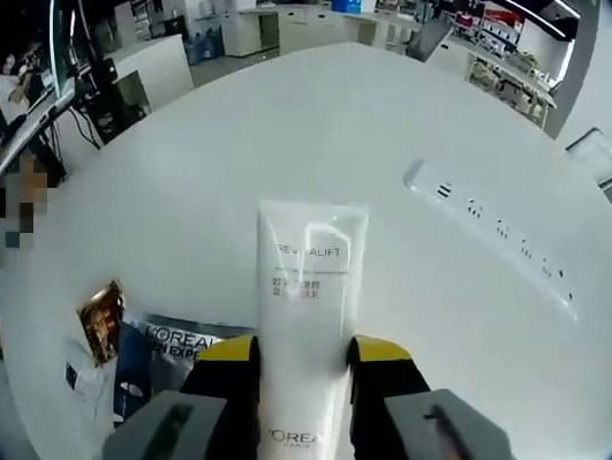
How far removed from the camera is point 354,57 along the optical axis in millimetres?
519

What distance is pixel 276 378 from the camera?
9.5cm

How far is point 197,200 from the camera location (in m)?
0.227

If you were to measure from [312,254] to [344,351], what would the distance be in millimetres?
49

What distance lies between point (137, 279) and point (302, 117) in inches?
11.14

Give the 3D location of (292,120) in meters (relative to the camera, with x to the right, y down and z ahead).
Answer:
(-0.019, -0.149, 0.307)

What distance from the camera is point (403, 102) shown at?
35.6 cm

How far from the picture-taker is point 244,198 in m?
0.226

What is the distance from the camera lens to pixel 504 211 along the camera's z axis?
22.0cm

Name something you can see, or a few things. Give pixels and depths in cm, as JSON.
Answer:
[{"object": "desk", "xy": [288, 128], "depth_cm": 29.5}]

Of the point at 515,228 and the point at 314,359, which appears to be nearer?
the point at 314,359

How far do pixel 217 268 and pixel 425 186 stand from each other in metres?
0.222

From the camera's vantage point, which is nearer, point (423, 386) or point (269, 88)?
point (423, 386)

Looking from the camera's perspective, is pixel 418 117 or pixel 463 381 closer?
pixel 463 381

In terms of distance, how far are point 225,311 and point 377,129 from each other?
28.2 centimetres

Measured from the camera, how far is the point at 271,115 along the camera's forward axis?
12.44 inches

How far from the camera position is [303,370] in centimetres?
9.6

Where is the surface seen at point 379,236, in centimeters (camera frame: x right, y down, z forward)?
(6.3, 0.6, 20.1)
